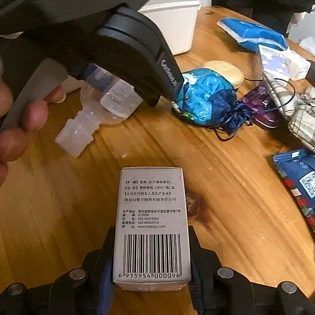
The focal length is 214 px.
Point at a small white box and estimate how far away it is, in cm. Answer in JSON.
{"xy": [152, 228], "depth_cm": 9.4}
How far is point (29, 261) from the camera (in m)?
0.137
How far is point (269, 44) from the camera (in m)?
0.251
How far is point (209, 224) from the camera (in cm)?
14.8
